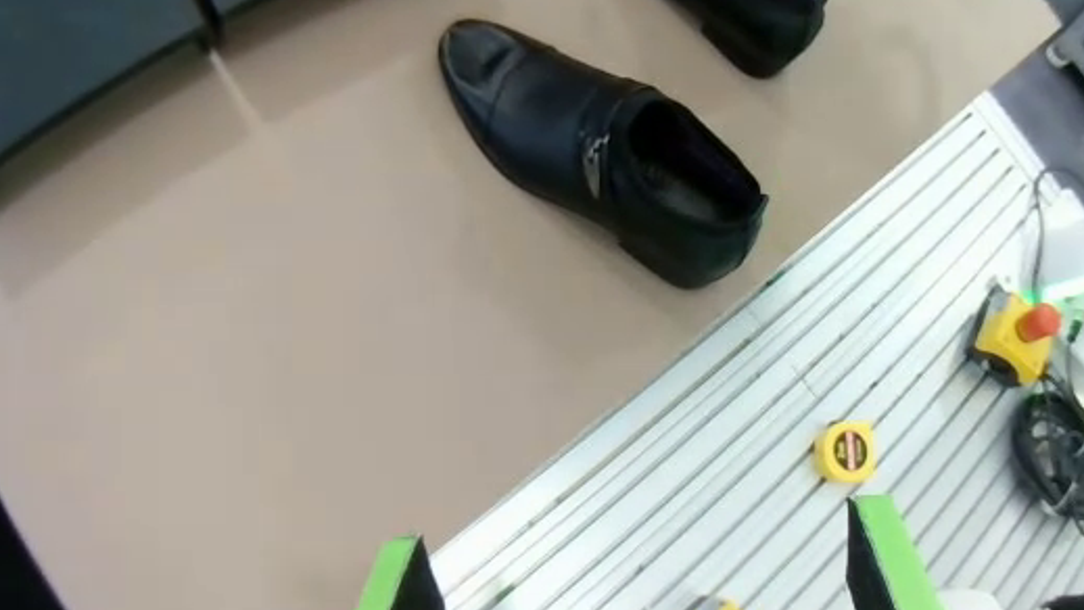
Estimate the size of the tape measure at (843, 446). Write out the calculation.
True span ≈ 5.6 cm
Edges: (843, 423), (843, 481)
Span in the image = 481 - 423 = 58 px
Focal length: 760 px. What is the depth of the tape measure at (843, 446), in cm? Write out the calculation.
Depth = focal length * true span / span in the image = 760 * 5.6 / 58 = 73.4 cm
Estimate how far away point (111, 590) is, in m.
0.378
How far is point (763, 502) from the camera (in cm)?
68.5
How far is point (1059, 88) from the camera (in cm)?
231.3
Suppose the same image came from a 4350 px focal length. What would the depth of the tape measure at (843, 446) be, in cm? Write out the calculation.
Depth = focal length * true span / span in the image = 4350 * 5.6 / 58 = 420.0 cm
